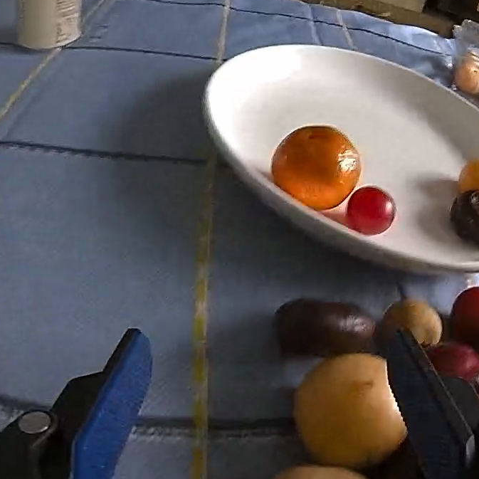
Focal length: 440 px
[request] What is the true length of the dark brown fruit at column 309, row 328, not its size in pixels? A rough figure will do. Tell me briefly.
[reply] Somewhere around 41 millimeters.
[request] Width of the dark brown fruit at column 309, row 328 please. A rough figure will do. Tell me briefly.
[reply] About 22 millimeters across.
[request] Depth check: which is nearer the camera, the white plate or the dark brown fruit at column 309, row 328? Tell me briefly.
[reply] That's the dark brown fruit.
[request] For the log: distance between the dark brown fruit at column 309, row 328 and the white plate at column 412, row 132? A rough figure will do. Tell me briefly.
[reply] That's roughly 245 millimeters.
